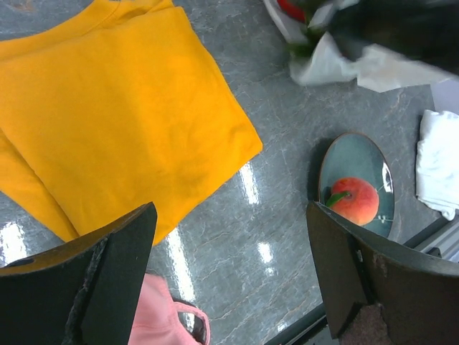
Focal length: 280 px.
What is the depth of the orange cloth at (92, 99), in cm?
27.9
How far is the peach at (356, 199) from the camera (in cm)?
39.2
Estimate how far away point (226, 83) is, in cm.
38.0
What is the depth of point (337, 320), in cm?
10.6
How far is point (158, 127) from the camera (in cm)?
30.9
